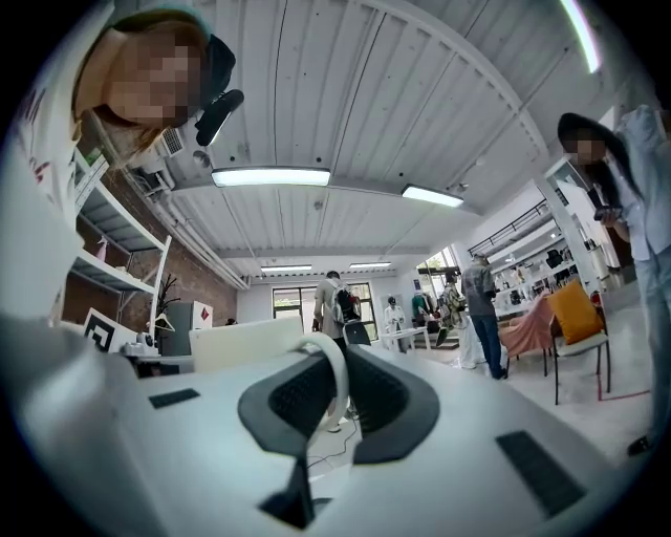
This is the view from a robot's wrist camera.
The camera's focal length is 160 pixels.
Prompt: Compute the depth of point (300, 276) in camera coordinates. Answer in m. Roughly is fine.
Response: Close to 5.22 m.

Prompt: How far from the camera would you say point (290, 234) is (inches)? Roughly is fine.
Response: Approximately 121 in.

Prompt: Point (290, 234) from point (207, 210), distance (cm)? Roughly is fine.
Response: My estimate is 158 cm.

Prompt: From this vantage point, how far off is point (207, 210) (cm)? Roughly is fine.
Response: Somewhere near 203 cm.

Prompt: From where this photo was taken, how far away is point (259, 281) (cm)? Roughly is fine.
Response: Maybe 481 cm.

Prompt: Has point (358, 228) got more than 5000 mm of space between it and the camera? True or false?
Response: false

